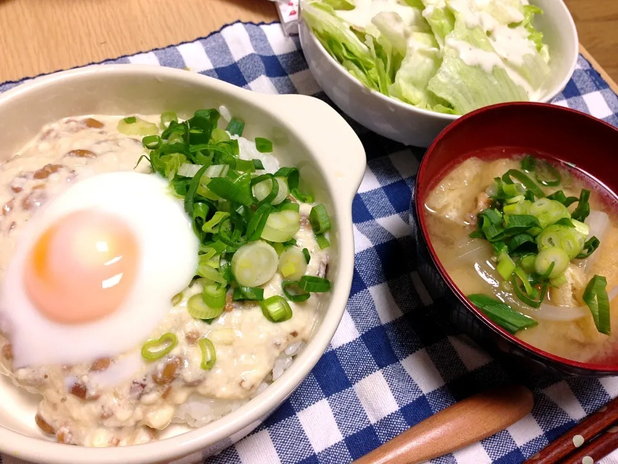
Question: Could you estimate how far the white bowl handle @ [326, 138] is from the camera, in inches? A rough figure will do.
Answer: 10

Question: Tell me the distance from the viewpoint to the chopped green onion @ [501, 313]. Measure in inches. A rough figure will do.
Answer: 10

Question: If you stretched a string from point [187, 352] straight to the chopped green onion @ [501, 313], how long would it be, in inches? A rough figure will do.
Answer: 5

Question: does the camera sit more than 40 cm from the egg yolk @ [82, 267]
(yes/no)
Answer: no

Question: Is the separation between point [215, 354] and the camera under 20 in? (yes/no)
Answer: yes

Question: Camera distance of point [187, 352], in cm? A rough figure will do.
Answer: 23

